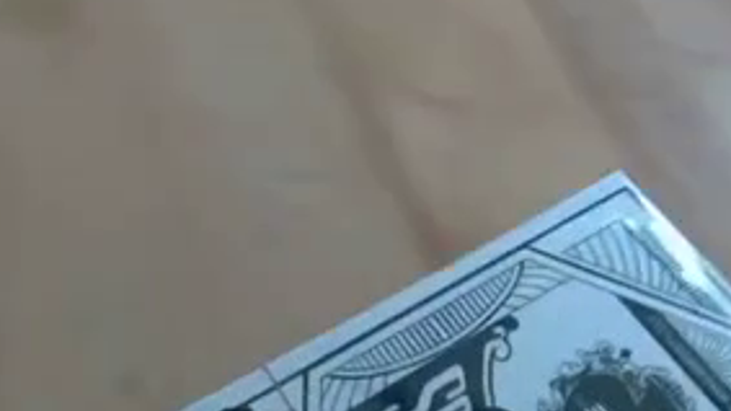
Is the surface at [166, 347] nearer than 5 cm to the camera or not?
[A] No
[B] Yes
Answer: [A] No
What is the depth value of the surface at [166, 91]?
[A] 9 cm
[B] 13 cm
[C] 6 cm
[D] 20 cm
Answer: [B] 13 cm
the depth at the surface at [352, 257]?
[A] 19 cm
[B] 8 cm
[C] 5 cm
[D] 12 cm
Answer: [D] 12 cm
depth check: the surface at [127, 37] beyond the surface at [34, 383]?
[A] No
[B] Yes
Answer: [B] Yes
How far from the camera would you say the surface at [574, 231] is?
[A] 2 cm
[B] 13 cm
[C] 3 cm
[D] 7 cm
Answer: [B] 13 cm
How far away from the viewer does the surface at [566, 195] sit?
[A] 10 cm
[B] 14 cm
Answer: [B] 14 cm
